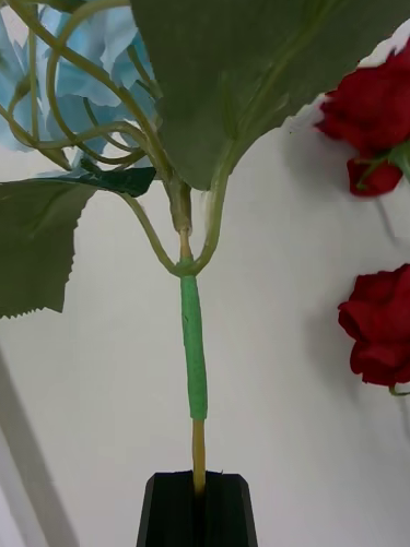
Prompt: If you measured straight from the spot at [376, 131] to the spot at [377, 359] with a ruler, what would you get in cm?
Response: 14.9 cm.

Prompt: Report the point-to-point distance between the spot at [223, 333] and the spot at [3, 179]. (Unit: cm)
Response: 20.0 cm.

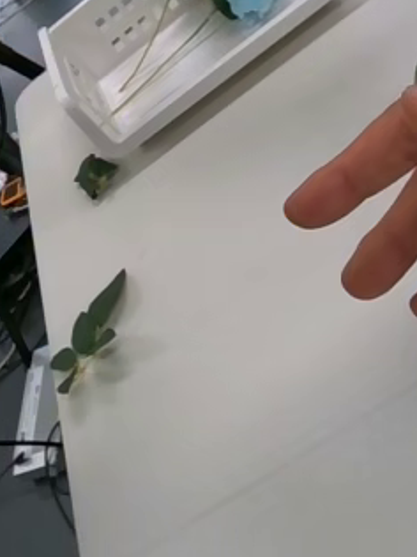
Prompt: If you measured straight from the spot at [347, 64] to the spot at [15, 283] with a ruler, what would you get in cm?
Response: 161.6 cm.

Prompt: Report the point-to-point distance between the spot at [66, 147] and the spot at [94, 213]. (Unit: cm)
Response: 18.6 cm.

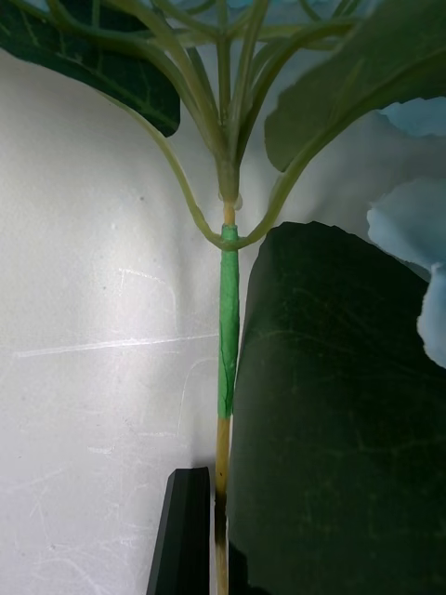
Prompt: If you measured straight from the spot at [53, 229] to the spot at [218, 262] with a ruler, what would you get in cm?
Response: 4.9 cm.

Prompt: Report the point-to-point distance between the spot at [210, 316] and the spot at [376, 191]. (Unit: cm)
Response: 5.5 cm.

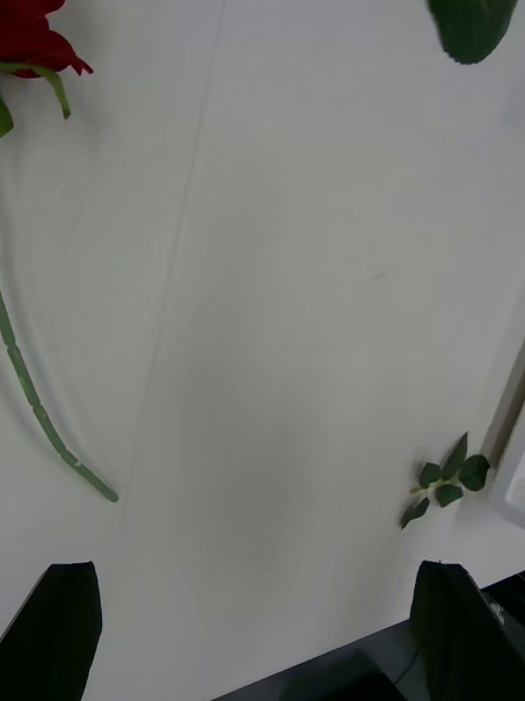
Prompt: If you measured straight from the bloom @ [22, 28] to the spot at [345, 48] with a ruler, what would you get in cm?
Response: 19.6 cm.

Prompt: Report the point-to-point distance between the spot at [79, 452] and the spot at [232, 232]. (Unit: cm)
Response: 16.2 cm.

